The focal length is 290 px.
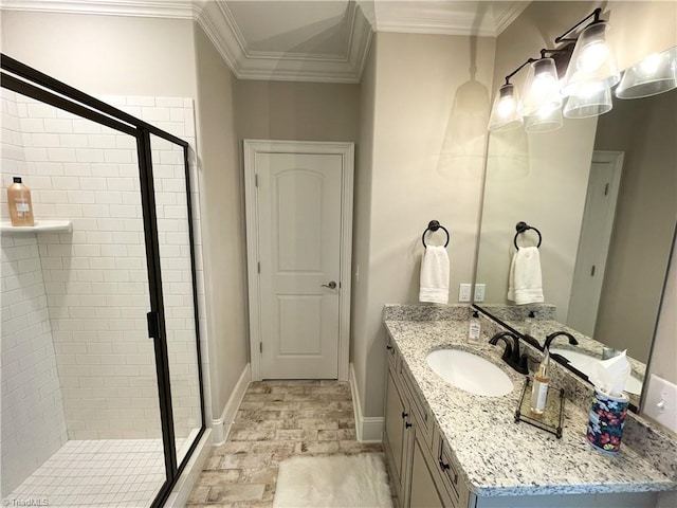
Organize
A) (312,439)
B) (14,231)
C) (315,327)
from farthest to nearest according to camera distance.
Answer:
(315,327), (312,439), (14,231)

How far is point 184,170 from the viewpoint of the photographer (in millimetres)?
1709

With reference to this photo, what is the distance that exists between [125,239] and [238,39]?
155 cm

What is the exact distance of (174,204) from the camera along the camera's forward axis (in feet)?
5.61

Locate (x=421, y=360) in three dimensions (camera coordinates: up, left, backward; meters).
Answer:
(-0.51, -0.40, -1.40)

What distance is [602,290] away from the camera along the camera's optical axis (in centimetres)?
106

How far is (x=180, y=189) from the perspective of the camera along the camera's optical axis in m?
1.72

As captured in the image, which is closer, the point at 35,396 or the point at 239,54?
the point at 35,396

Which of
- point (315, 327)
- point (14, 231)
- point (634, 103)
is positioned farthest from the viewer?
point (315, 327)

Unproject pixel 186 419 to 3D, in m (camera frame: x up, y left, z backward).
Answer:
(-1.07, 0.98, -1.88)

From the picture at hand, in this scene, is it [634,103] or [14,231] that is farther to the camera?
[14,231]

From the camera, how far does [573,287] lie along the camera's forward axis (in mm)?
1193

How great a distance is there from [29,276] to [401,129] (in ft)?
7.50

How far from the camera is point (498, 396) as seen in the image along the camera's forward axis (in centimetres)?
118

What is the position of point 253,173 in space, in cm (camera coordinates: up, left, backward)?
(69, 72, -246)

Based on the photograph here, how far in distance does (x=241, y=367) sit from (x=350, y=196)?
1.81 m

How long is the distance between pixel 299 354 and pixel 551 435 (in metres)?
2.16

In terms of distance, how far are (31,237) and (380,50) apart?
2.25 meters

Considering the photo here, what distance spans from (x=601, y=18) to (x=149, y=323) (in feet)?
7.80

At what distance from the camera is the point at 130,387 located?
1.84 meters

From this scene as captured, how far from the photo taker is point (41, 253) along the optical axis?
1667 mm

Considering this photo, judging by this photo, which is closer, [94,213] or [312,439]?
[94,213]

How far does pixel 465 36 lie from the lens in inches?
65.7
